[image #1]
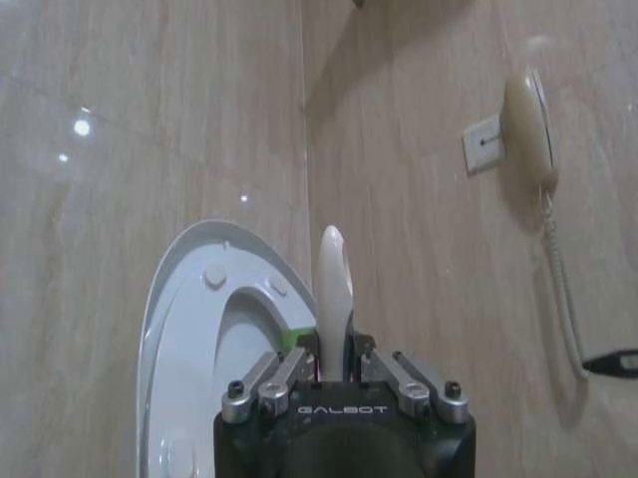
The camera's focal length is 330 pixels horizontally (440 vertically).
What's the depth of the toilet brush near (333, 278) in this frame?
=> I'd say 18.5 cm.
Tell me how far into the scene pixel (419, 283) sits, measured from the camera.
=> About 88.7 cm.
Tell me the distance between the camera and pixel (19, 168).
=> The depth is 61.0 cm.
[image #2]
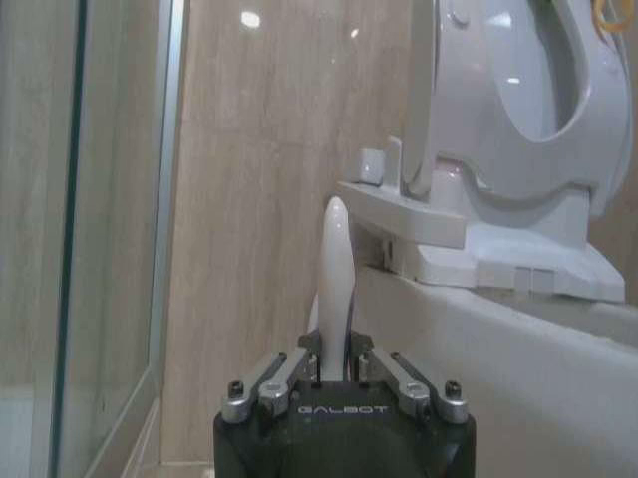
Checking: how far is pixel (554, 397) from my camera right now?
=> 26.9 cm or so.
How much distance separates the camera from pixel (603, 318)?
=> Maybe 49.5 cm.
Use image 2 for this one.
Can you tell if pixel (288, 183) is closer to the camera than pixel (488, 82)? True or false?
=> False.
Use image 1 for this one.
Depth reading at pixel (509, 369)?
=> 71.3 cm, roughly.
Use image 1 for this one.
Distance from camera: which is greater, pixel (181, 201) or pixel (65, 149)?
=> Farther: pixel (181, 201)
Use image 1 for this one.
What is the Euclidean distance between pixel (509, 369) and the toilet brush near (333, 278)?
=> It's about 70.0 cm.
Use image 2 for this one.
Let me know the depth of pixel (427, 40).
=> Maybe 51.3 cm.
